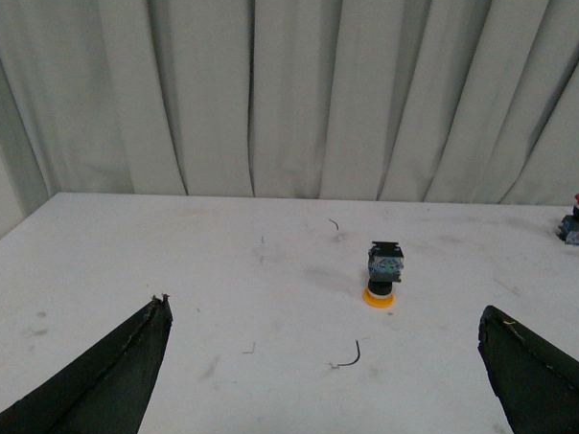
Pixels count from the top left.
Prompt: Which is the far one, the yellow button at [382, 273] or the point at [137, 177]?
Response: point at [137, 177]

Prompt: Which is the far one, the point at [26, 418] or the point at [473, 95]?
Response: point at [473, 95]

